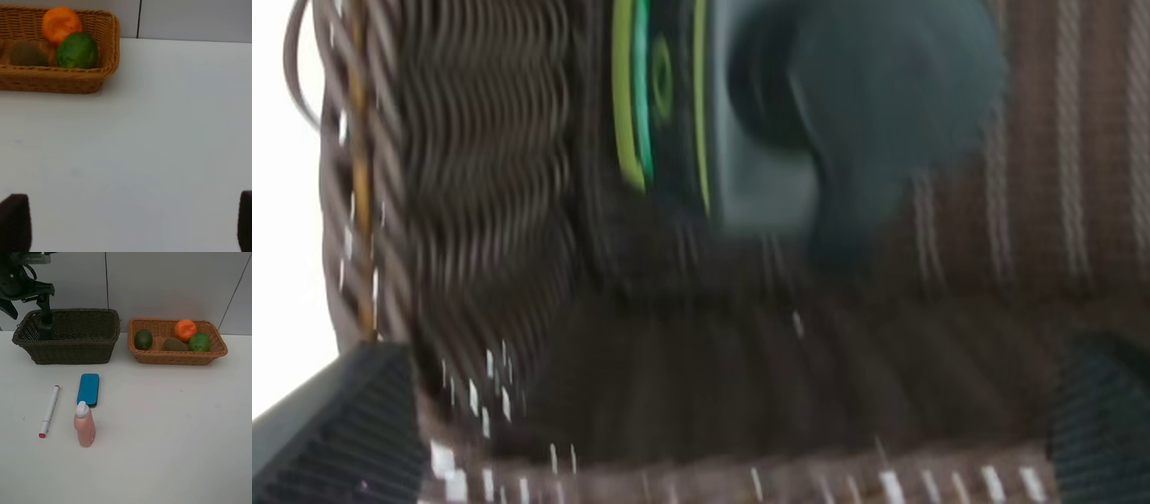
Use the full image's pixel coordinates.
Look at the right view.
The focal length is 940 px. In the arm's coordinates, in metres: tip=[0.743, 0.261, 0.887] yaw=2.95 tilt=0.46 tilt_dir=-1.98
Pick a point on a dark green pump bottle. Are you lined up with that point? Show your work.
Dark green pump bottle: pixel (827, 109)
Spot straight below the gripper: (668, 263)
Offset right in the image ~ 0.015 m
Offset up in the image ~ 0.034 m
Image right, in the arm's axes = (cos(yaw), sin(yaw)) = (cos(2.95), sin(2.95)) = (-0.982, 0.190)
Image up, in the arm's axes = (-sin(yaw), cos(yaw)) = (-0.190, -0.982)
Move = offset right * image right + offset up * image up = 0.015 * (-0.982, 0.190) + 0.034 * (-0.190, -0.982) = (-0.021, -0.031) m
Target = tip + move = (0.743, 0.261) + (-0.021, -0.031) = (0.722, 0.230) m
Distance to move = sqrt((-0.021)**2 + (-0.031)**2) = 0.037 m
Lined up (within 0.02 m)? 0.037 >= 0.02, so no
